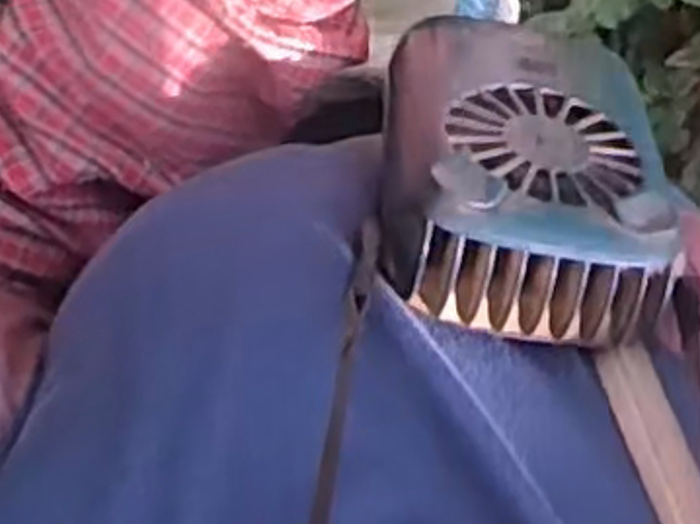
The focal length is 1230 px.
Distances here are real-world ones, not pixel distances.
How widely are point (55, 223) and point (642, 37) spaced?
928 mm

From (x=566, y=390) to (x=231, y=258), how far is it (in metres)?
0.10

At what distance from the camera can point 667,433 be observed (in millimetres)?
313

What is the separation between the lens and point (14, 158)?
0.40 meters

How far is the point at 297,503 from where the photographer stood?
27.7 cm

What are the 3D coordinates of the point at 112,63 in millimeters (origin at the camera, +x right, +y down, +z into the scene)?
(-71, -61, 384)

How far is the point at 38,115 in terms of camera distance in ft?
1.30

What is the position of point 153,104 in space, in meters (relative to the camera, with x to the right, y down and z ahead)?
(-0.060, -0.049, 0.389)

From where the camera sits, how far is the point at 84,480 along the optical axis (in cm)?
28.0

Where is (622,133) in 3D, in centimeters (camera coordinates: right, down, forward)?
(8.0, -3.8, 35.2)

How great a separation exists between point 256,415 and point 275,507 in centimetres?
2.3

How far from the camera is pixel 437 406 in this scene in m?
0.30

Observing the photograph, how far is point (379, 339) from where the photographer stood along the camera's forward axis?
1.005 feet

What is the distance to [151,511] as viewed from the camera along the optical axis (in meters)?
0.27

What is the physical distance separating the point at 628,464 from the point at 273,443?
3.51 inches

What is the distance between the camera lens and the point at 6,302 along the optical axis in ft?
1.32

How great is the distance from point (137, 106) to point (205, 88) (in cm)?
2.1

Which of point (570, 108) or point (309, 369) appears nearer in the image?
point (309, 369)

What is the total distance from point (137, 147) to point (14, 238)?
49mm

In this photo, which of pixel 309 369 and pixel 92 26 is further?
pixel 92 26
